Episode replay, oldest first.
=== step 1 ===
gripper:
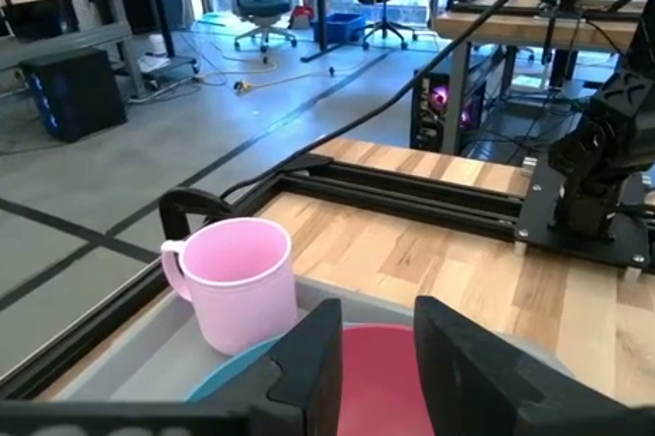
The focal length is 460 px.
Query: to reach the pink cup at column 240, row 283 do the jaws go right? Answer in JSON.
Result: {"result": false}
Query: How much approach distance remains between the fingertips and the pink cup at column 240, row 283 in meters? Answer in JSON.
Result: {"result_m": 0.197}
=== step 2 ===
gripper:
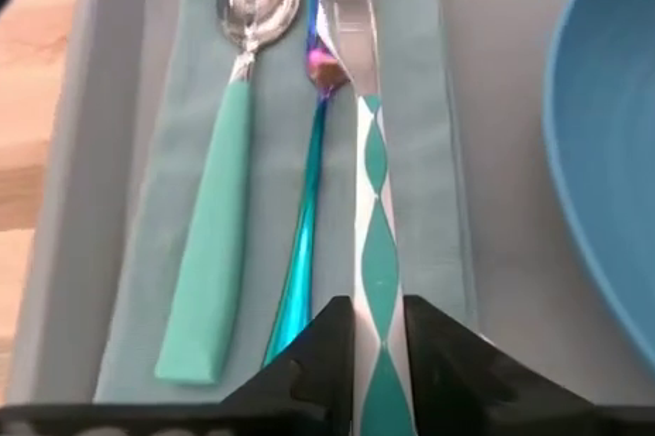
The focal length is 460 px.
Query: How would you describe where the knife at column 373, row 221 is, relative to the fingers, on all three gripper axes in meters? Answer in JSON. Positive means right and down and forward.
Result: {"right_m": -0.003, "down_m": -0.023, "forward_m": 0.002}
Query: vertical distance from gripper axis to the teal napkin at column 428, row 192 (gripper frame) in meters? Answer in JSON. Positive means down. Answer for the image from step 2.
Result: {"down_m": -0.014}
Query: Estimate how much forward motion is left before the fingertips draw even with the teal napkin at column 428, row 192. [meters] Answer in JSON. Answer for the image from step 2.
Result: {"result_m": 0.065}
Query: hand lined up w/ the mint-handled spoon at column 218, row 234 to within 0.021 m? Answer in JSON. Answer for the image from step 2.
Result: {"result": false}
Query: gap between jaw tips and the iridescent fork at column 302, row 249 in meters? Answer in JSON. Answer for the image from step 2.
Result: {"result_m": 0.056}
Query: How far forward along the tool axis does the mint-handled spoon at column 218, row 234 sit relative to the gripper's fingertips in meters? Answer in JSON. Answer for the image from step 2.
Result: {"result_m": 0.053}
